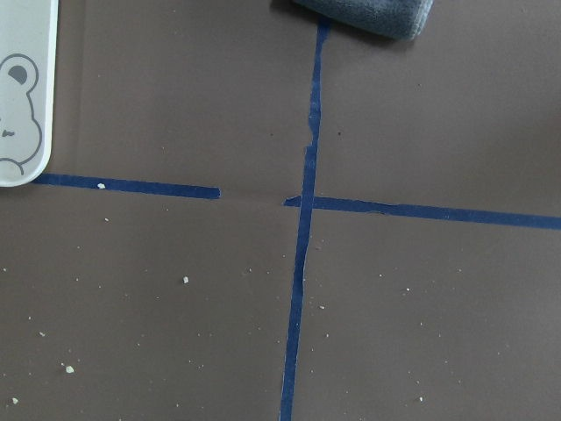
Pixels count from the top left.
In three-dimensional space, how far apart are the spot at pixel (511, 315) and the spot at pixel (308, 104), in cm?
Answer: 23.5
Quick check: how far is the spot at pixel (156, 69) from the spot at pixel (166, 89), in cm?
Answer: 1.8
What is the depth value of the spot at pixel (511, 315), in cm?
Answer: 32.4
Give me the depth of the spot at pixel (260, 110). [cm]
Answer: 33.1
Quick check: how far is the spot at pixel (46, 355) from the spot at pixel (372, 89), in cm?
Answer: 35.4
